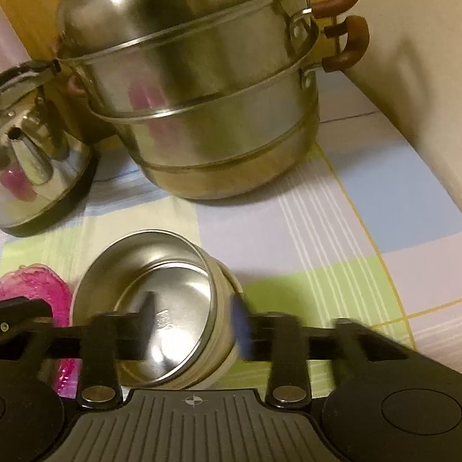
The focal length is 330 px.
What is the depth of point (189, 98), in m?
0.266
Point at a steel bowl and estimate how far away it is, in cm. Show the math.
Pixel: (166, 266)
Edges: (106, 249), (212, 371)
Apparent size = sqrt((212 - 106)^2 + (371 - 249)^2) = 162 px
True size ≈ 10.2 cm
Depth = focal length * true size / apparent size = 330 * 10.2 / 162 = 20.8 cm
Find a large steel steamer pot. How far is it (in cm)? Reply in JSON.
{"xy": [214, 55], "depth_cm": 23.7}
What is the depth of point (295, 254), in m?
0.314
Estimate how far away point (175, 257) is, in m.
0.204
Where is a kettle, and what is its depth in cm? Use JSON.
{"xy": [38, 169], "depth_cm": 38.9}
